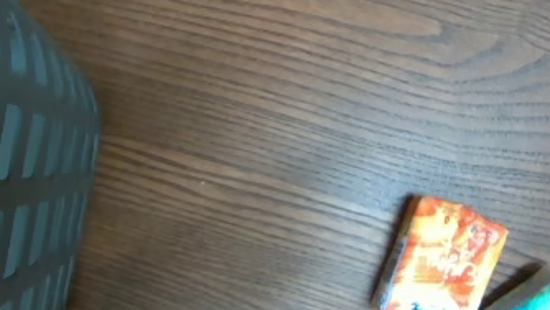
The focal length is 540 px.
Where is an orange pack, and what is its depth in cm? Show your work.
Position in the image: (448, 241)
Opposite edges: (393, 251), (485, 287)
Apparent span = sqrt((485 - 393)**2 + (287 - 251)**2) = 99 px
Real span ~ 5.5 cm
Distance = focal length * real span / apparent span = 540 * 5.5 / 99 = 30.0 cm
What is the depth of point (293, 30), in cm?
33.5
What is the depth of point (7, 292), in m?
0.20
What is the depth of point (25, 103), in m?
0.19
